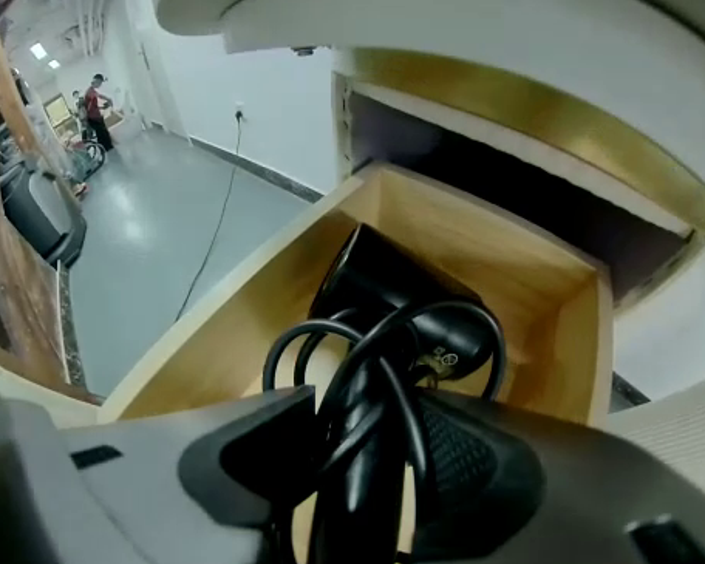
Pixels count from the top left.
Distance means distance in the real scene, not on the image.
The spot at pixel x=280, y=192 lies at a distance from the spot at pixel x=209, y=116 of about 0.85 m.
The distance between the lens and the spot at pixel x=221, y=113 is 1.14 m.
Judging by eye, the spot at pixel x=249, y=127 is 1.06 m from the camera.
